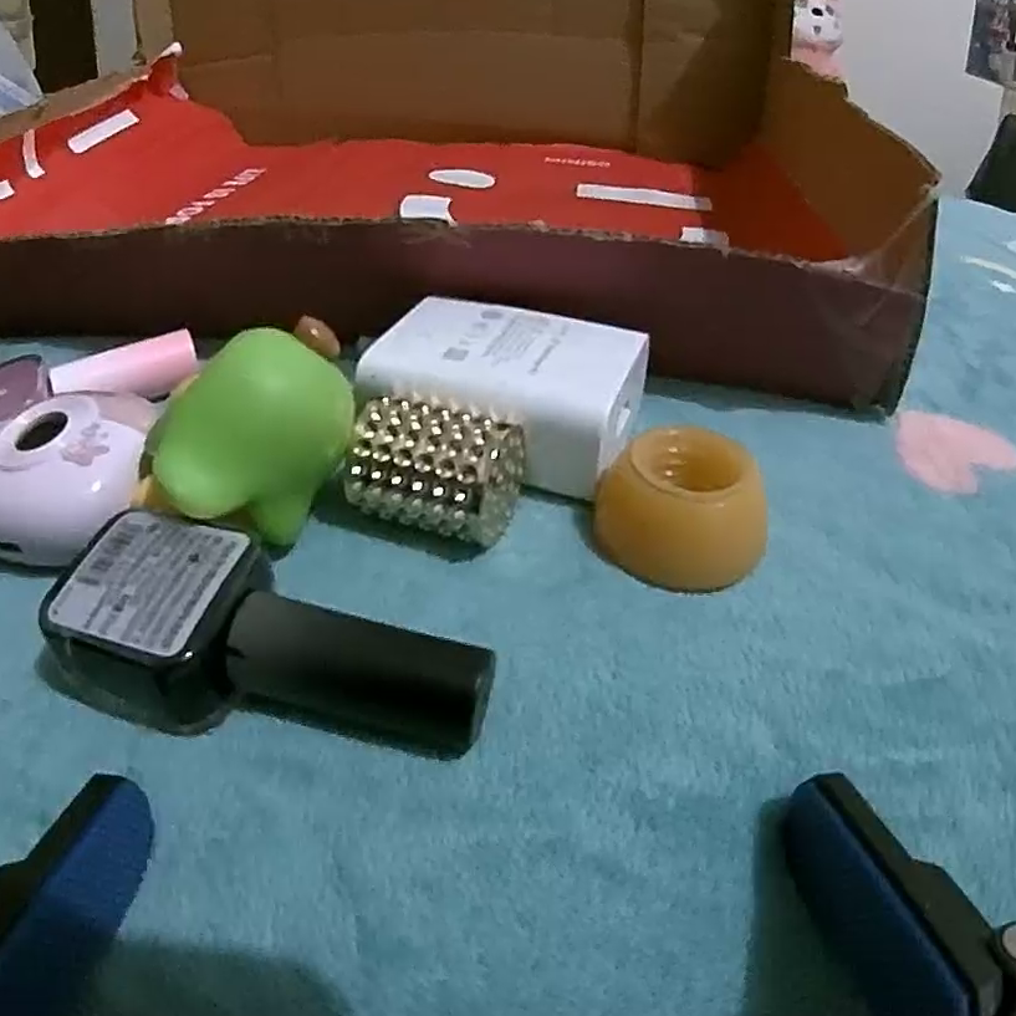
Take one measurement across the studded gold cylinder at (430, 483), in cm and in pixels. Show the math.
Actual size ≈ 2.5 cm
Edge pixels: (418, 527), (451, 407)
Size in the image = √((451 − 418)² + (527 − 407)²) = 124 px
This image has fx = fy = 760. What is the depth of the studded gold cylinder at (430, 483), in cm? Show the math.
Depth = focal length × actual size ÷ size in the image = 760 × 2.5 ÷ 124 = 15.3 cm
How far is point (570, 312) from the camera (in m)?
0.190
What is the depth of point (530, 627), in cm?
13.8
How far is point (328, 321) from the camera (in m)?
0.208
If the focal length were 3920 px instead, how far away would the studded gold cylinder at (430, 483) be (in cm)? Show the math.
Depth = focal length × actual size ÷ size in the image = 3920 × 2.5 ÷ 124 = 79.0 cm
